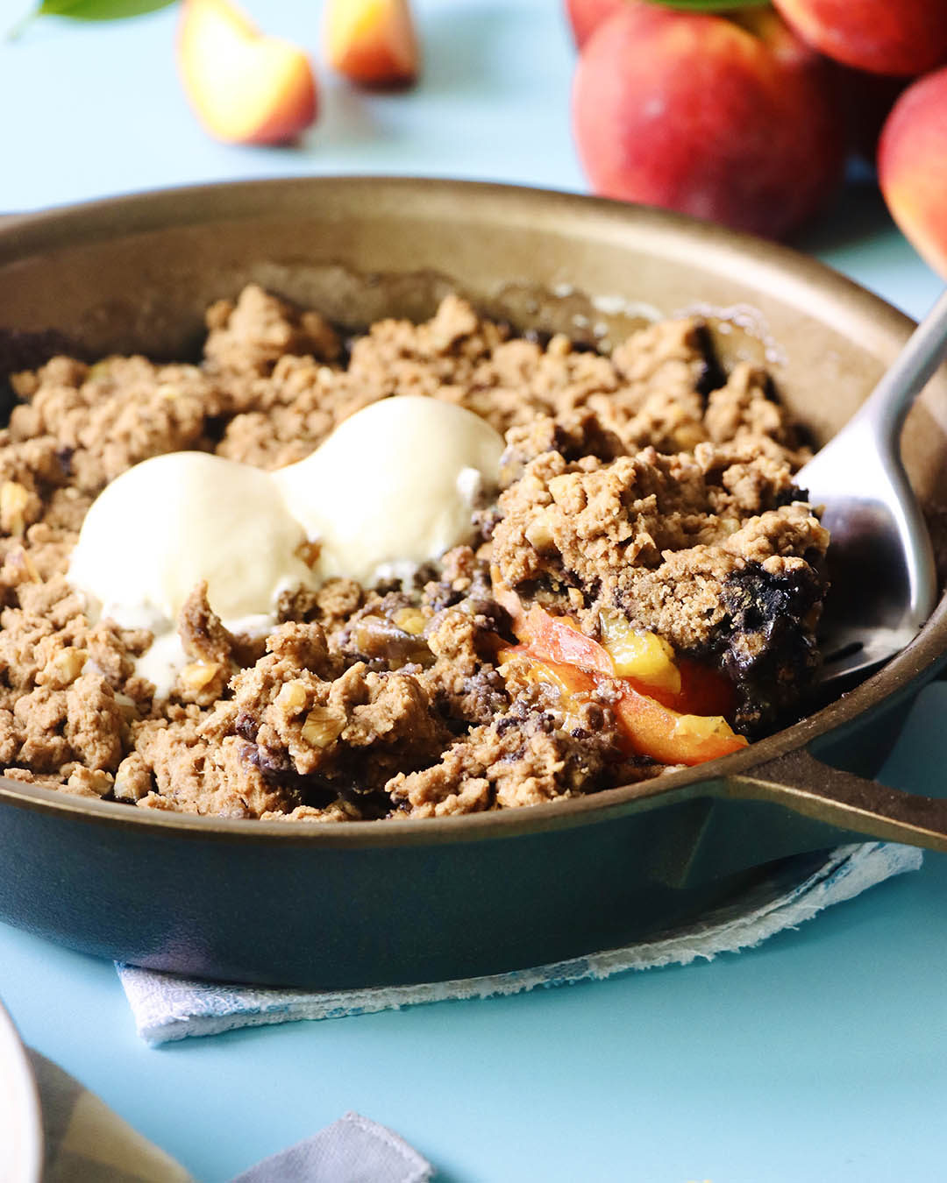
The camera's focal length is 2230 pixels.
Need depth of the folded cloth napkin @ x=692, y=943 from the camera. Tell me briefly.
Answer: Maybe 52.9 cm.
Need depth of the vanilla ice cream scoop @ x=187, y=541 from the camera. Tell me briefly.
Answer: Maybe 57.8 cm.
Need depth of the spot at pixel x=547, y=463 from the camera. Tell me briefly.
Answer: Maybe 56.1 cm.
